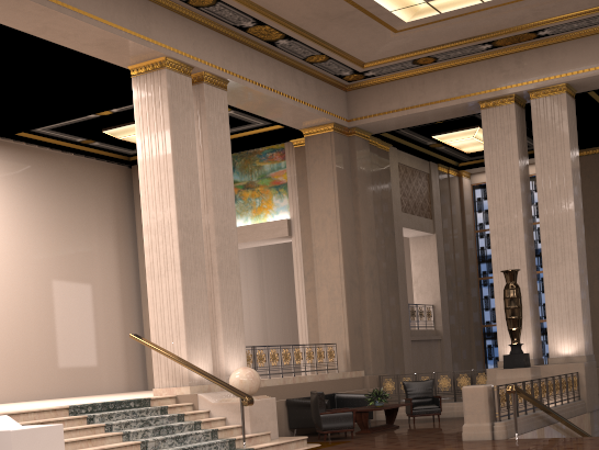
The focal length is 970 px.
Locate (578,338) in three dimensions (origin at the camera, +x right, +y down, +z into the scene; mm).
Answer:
(5412, 2191, 18605)

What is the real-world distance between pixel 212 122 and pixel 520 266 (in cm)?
685

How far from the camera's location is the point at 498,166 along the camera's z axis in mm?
19770

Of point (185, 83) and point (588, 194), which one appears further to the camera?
point (588, 194)

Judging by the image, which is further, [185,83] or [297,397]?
[297,397]

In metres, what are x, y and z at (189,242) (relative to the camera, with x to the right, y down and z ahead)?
(-1.79, 0.29, 15.81)

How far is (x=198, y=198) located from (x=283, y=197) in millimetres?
6224

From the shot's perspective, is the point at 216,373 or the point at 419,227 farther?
the point at 419,227

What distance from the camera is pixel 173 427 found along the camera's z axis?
1365 cm

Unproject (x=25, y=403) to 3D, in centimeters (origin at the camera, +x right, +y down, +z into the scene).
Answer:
(-513, 332, 1783)

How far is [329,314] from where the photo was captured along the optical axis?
20558 mm

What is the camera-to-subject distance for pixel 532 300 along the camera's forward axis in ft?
63.7

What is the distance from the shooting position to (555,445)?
1249 centimetres

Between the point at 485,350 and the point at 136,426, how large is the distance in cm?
1564

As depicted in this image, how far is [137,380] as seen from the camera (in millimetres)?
22835

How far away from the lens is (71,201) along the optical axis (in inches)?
860

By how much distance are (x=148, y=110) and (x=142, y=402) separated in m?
4.76

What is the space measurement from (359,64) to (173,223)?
6.38 metres

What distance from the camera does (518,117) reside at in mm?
19867

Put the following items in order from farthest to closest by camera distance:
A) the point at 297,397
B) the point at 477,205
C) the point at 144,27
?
the point at 477,205
the point at 297,397
the point at 144,27

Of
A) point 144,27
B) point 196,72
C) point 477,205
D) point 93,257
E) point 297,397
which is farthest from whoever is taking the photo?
point 477,205

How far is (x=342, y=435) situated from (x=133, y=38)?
7492mm

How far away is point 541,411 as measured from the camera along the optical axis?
15.7 meters
